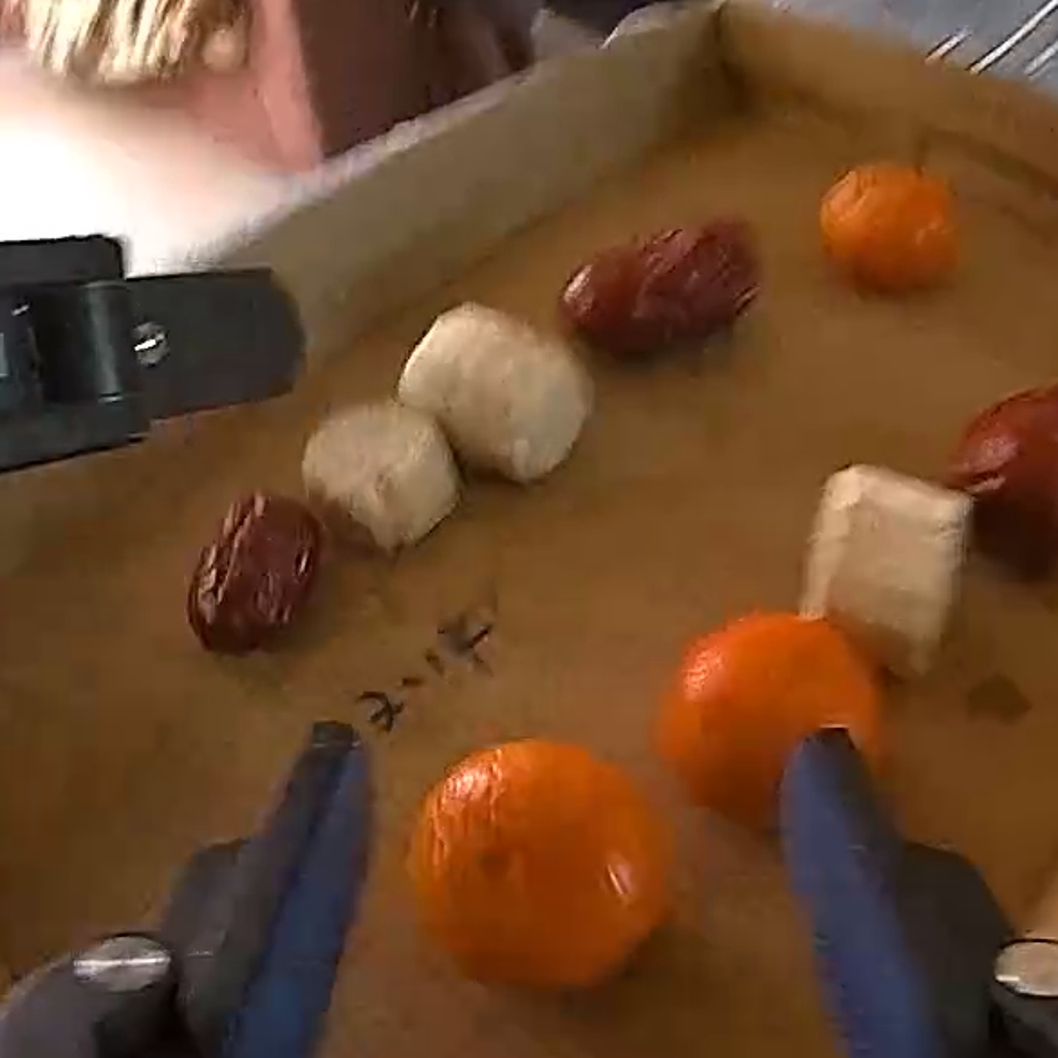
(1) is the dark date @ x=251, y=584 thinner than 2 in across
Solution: Yes.
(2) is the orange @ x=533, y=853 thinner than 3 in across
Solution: Yes.
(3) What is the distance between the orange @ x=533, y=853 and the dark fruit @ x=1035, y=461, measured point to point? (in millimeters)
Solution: About 111 mm.
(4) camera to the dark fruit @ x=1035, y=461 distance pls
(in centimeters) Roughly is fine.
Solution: About 19 cm.
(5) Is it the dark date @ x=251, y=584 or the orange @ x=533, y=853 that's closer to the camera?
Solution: The orange.
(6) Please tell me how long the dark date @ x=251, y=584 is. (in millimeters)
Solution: About 31 mm.
